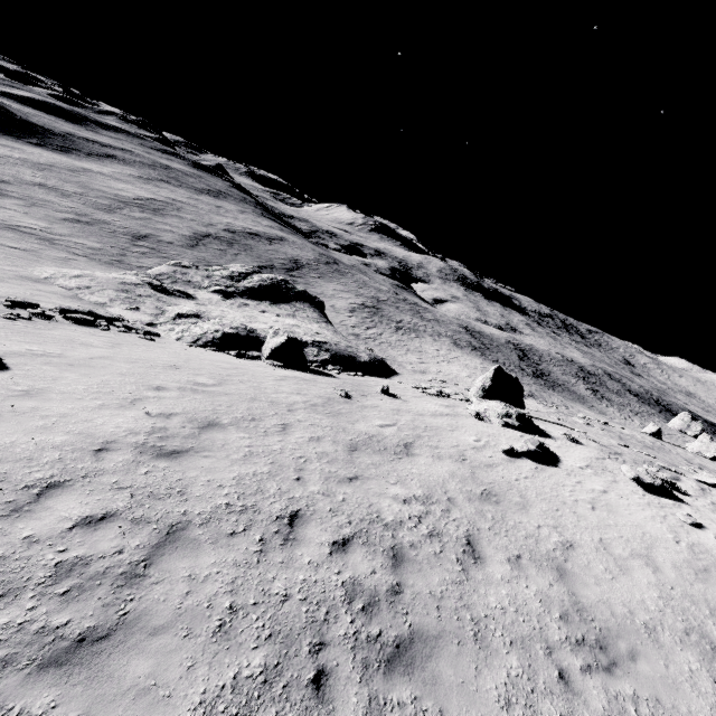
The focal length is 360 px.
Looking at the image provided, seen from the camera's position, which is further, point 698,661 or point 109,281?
point 109,281

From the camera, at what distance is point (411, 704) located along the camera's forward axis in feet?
15.4

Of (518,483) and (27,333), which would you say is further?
(27,333)

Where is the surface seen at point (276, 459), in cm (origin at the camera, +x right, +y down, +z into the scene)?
(-203, 254, 897)

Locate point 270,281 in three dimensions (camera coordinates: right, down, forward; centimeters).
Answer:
(-1068, -932, 4353)

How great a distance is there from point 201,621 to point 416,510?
5.28 m

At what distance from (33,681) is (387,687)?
405 centimetres

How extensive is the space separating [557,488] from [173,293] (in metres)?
31.4

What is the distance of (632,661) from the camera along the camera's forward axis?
21.2ft

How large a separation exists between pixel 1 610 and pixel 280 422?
7275 mm

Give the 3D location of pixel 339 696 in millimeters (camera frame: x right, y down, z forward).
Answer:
(-232, 4258, 4504)

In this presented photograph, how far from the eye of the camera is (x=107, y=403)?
923 cm

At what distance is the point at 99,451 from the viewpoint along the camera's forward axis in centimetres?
723

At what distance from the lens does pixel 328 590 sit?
584 cm

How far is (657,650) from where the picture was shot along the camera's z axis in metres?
6.88

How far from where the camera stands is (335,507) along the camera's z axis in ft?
25.7

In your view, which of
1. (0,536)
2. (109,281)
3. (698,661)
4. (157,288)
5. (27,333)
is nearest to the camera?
(0,536)

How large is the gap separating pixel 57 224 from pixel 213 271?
20.6 meters

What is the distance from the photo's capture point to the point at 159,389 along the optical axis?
36.2 feet

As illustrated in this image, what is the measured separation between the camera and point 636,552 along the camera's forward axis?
9.45 metres

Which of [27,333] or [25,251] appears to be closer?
[27,333]

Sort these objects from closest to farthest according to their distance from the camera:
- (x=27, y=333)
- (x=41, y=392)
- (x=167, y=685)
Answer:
(x=167, y=685), (x=41, y=392), (x=27, y=333)

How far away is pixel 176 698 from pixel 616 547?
34.5 ft
